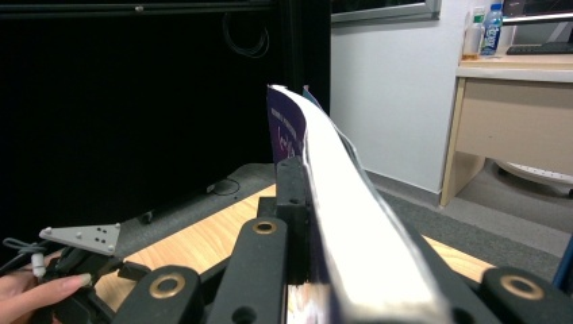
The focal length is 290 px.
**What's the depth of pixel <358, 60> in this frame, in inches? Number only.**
62.7

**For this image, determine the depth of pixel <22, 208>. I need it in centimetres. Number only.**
107.8

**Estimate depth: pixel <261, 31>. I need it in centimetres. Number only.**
153.4

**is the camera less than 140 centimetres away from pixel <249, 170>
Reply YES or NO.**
NO.

